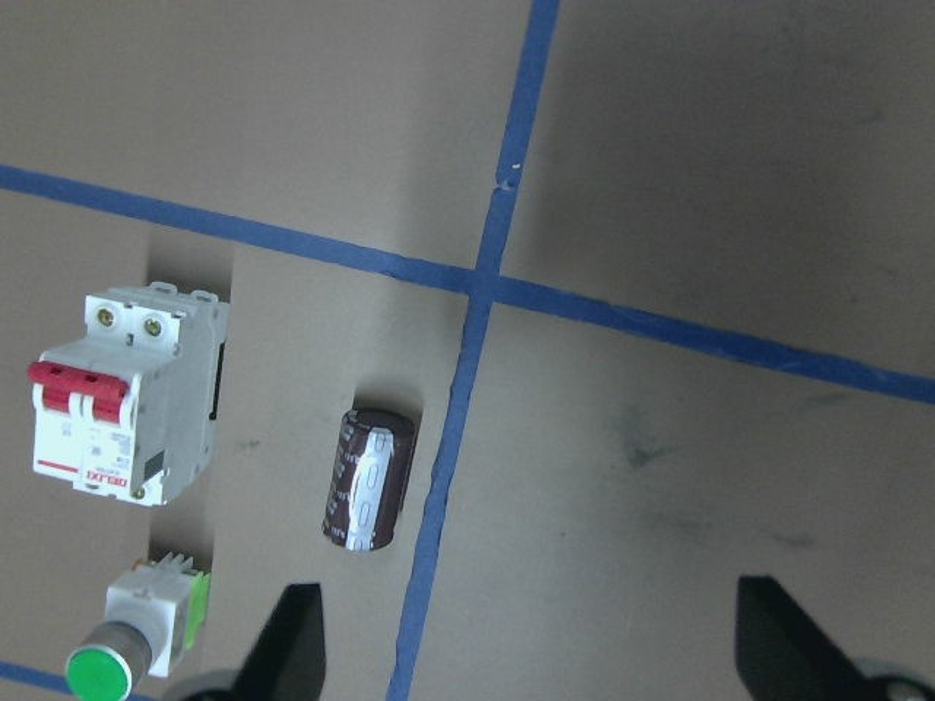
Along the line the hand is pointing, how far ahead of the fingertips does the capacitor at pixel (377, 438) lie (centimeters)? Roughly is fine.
Approximately 10 cm
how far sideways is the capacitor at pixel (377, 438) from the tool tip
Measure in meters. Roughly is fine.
Left by 0.05 m
